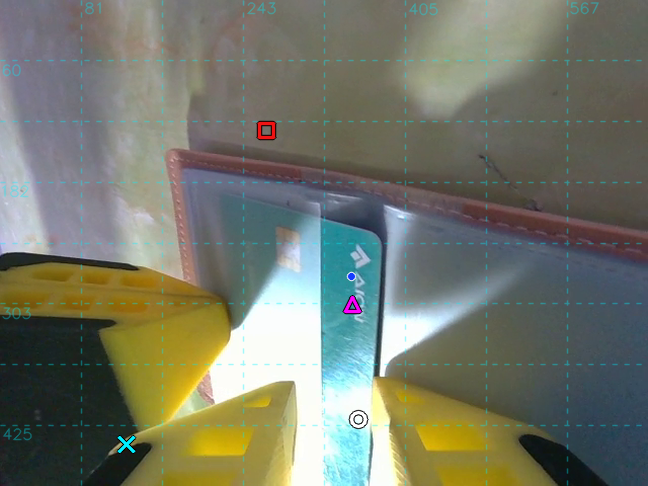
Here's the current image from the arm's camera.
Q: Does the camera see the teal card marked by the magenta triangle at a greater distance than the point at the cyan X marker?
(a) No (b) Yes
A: (b)
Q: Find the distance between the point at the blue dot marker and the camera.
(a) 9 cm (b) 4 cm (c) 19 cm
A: (a)
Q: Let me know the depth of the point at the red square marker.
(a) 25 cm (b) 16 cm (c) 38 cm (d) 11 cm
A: (d)
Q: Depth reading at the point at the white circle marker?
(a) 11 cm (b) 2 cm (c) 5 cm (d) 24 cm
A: (a)
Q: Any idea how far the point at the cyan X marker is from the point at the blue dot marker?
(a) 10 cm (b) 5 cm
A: (b)
